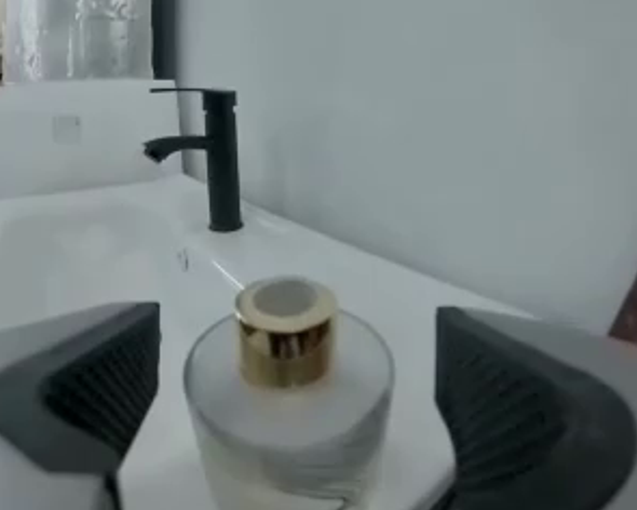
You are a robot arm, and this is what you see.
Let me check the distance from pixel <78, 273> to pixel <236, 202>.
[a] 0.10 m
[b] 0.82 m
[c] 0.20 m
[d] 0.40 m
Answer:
c
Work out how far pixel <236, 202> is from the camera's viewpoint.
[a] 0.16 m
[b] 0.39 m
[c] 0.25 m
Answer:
b
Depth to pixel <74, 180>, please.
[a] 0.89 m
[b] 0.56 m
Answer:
b
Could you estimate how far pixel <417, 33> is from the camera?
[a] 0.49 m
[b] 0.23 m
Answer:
b
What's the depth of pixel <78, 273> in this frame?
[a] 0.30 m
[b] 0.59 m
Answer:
a
